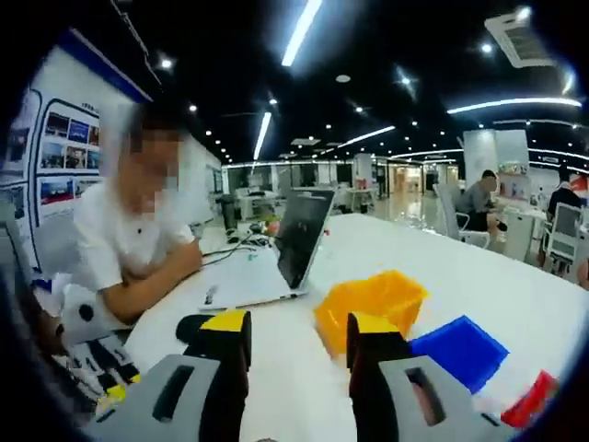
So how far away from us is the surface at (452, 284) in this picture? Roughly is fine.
It's roughly 38 cm from the lens.
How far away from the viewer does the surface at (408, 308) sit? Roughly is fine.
Estimated at 25 cm.
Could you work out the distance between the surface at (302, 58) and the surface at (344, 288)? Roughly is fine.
roughly 275 cm
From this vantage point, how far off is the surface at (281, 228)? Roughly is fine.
The depth is 69 cm.
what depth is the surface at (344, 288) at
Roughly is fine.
I'd say 32 cm.
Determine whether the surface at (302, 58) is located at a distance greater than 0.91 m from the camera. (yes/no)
yes
